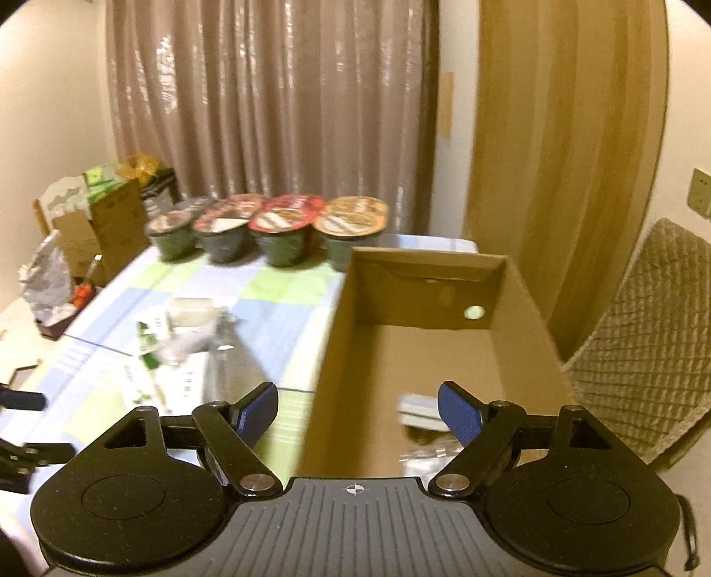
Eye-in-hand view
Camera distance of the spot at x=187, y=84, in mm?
about 1275mm

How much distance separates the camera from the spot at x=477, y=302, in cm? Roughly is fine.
about 46cm

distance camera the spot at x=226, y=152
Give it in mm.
about 1406mm

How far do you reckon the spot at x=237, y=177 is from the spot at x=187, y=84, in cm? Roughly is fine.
about 61cm

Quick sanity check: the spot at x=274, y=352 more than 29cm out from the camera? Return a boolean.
true

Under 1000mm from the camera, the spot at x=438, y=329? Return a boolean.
true

